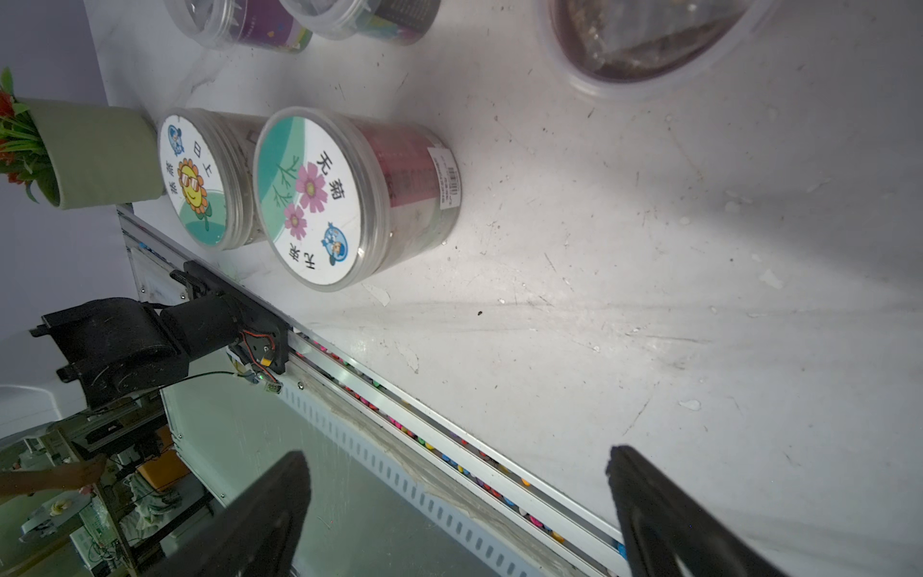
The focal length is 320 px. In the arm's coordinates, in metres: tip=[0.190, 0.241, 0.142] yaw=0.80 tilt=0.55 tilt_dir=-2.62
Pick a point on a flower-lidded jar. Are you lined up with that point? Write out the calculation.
Flower-lidded jar: at (309, 200)
Going straight down, the gripper lands at: (563, 309)
Gap right in the picture ≈ -0.105 m
Gap up in the picture ≈ 0.062 m
Picture right, in the arm's axes = (cos(yaw), sin(yaw)) = (cos(0.80), sin(0.80)) = (0.697, 0.717)
Picture up, in the arm's axes = (-sin(yaw), cos(yaw)) = (-0.717, 0.697)
Move = gap right × picture right + gap up × picture up = -0.105 × (0.697, 0.717) + 0.062 × (-0.717, 0.697) = (-0.118, -0.032) m
New position = tip + move = (0.190, 0.241) + (-0.118, -0.032) = (0.072, 0.209) m
Distance to move = √((-0.118)² + (-0.032)²) = 0.122 m
Lined up (within 0.02 m)? 0.122 ≥ 0.02, so no
